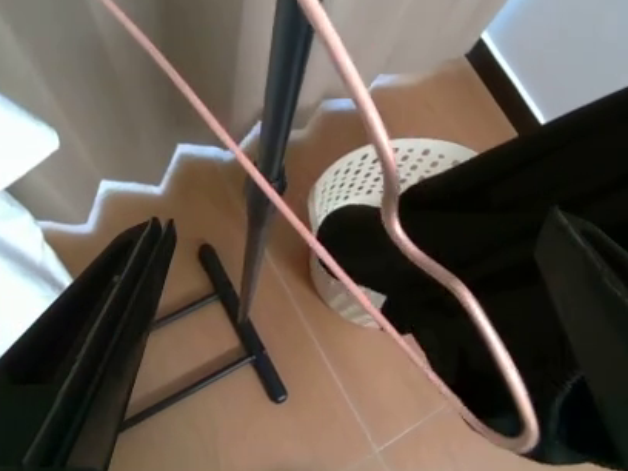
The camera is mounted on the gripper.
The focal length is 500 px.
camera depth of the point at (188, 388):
111cm
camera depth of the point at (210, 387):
114cm
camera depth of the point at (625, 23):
110cm
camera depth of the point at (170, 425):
109cm
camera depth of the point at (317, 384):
118cm
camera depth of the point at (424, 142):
108cm
